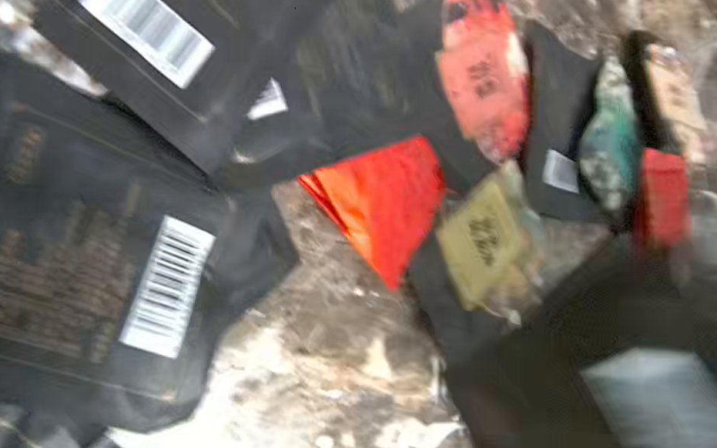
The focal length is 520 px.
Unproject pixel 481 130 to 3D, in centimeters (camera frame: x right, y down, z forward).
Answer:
(5.3, -4.1, 25.0)

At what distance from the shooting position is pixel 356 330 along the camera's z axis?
0.669 ft

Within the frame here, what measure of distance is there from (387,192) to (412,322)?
0.184 feet

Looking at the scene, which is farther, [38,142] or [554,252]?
[554,252]

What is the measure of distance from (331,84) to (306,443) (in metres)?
0.118

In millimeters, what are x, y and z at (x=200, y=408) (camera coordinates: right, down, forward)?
(-51, 54, 160)

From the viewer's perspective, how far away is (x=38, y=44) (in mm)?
126

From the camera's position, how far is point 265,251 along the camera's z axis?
170 millimetres

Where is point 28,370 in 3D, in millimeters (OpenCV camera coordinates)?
(-85, 35, 121)

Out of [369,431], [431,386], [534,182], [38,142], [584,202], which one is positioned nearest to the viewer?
[38,142]

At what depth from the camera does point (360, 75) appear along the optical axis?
0.180 metres

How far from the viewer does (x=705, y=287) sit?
1.389ft

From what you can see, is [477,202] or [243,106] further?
[477,202]

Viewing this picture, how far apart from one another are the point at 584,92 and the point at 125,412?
0.286 m

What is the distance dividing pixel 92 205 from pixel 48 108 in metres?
0.026

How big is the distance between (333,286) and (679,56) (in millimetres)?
334

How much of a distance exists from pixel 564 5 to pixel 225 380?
0.870ft

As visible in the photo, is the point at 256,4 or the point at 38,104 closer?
the point at 38,104

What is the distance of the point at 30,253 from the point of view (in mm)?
119

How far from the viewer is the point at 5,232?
0.116 meters

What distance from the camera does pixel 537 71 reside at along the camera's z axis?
0.906ft

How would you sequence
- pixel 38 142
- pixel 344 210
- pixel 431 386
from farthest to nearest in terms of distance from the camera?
pixel 431 386 → pixel 344 210 → pixel 38 142

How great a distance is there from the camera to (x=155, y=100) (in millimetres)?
138
